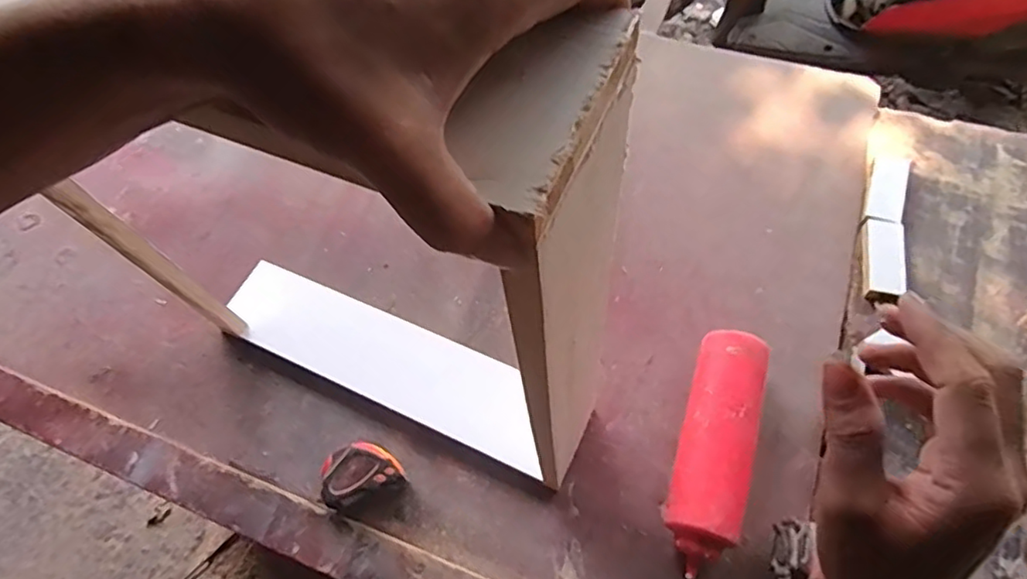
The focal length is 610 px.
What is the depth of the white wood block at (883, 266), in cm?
72.0
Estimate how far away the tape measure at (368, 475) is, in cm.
64.3
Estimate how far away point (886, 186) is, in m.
0.762
